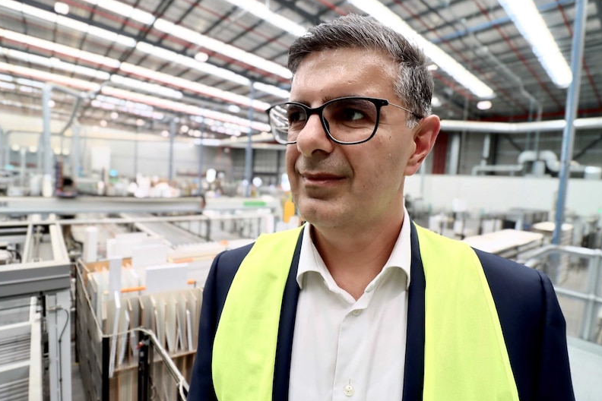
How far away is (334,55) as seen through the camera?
2.42 ft

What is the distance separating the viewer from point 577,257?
9.27 feet

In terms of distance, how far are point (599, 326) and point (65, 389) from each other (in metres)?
5.27

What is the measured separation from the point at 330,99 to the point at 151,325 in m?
2.22

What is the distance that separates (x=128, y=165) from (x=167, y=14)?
1576 cm

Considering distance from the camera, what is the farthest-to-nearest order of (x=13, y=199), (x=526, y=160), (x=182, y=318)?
(x=526, y=160) → (x=13, y=199) → (x=182, y=318)

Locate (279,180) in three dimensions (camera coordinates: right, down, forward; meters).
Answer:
(-1.53, -1.39, 22.04)

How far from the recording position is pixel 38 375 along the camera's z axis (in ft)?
5.01

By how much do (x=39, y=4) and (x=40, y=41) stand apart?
91.9 inches

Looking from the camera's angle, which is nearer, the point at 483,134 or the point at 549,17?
the point at 549,17

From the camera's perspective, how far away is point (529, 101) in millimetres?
10622

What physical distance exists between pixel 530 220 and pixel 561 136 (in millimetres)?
6783

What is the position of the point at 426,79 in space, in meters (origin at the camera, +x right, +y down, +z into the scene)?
(0.32, -0.31, 0.82)

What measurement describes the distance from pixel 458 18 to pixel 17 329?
698 cm

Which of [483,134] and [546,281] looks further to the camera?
[483,134]

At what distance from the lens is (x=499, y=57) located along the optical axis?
721 centimetres

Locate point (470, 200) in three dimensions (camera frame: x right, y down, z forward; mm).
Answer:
(5231, 21, 9910)

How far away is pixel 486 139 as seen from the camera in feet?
43.7

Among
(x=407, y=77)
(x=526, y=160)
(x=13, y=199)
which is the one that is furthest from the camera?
(x=526, y=160)

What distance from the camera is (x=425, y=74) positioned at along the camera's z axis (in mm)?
817

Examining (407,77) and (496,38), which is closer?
(407,77)

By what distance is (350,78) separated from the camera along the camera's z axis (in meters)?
0.71

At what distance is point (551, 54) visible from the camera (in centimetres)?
596
